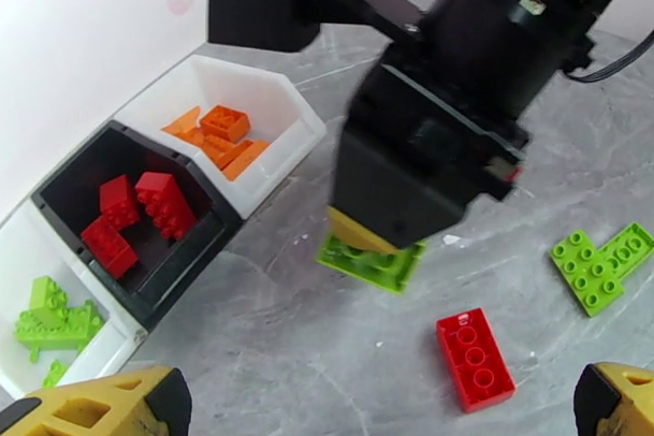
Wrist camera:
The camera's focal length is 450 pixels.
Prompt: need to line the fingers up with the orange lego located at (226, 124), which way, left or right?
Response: left

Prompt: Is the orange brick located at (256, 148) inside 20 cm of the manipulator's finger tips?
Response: no

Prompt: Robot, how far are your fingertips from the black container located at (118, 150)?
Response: 41 cm

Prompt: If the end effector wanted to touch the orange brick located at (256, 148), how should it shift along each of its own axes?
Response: left by 12 cm, down by 8 cm, forward by 31 cm

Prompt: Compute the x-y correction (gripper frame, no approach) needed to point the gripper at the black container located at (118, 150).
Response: left by 27 cm, down by 8 cm

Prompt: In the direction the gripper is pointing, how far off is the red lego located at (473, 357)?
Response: 13 cm

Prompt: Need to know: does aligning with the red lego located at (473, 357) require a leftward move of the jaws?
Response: no

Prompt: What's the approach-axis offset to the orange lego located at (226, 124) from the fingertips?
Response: 36 cm

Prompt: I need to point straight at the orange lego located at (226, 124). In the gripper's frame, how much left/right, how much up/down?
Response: left by 16 cm, down by 7 cm

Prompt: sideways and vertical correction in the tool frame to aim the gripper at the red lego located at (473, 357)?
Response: right by 6 cm, down by 14 cm

